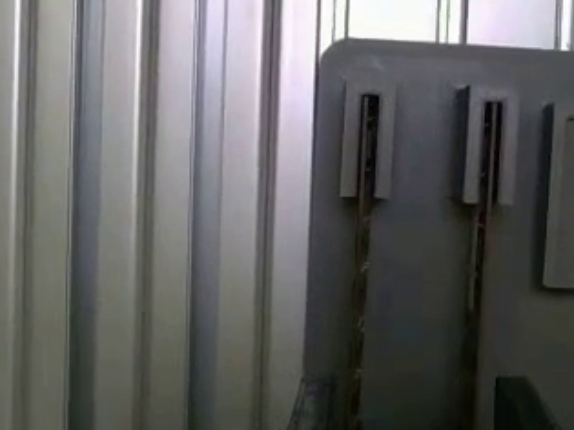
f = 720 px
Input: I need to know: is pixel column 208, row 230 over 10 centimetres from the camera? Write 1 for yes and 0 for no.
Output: 1
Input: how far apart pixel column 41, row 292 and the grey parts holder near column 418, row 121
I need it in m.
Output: 0.135
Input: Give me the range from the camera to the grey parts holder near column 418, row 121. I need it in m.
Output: 0.226
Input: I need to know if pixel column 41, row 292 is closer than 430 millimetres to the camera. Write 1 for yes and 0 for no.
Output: 1
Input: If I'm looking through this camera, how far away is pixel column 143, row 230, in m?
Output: 0.243
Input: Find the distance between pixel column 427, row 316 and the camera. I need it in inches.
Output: 9.1
